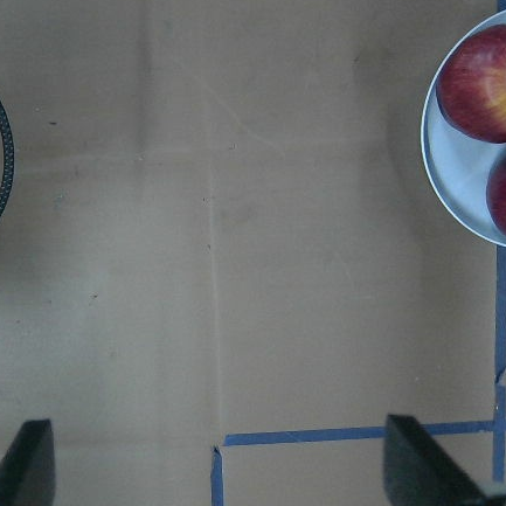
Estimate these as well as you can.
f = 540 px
### Which of the gripper's sides, right or left, faces away from the apple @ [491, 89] from the wrist camera's view?
Left

### Would a rightward sideways sweep of the gripper, in the camera's view, be the direction that could clip the apple?
Yes

